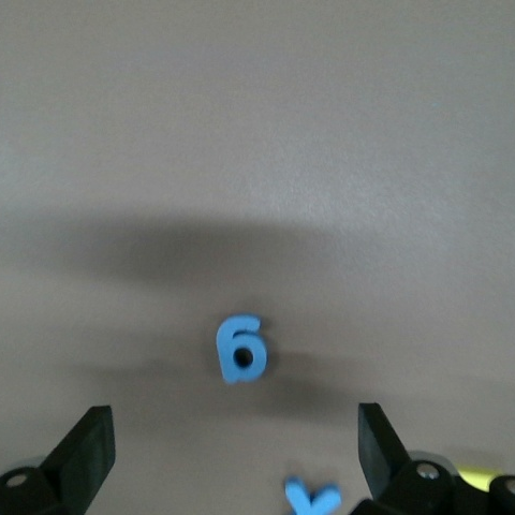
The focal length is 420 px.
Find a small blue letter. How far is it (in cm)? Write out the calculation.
Pixel: (241, 346)
Edges: (235, 315), (247, 380)
Size in pixels = √((247 − 235)² + (380 − 315)²) = 66 px
Actual size ≈ 3.4 cm
Distance = focal length × actual size / size in pixels = 420 × 3.4 / 66 = 21.6 cm
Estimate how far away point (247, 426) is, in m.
0.218
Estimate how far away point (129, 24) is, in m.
0.203
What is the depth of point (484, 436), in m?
0.215
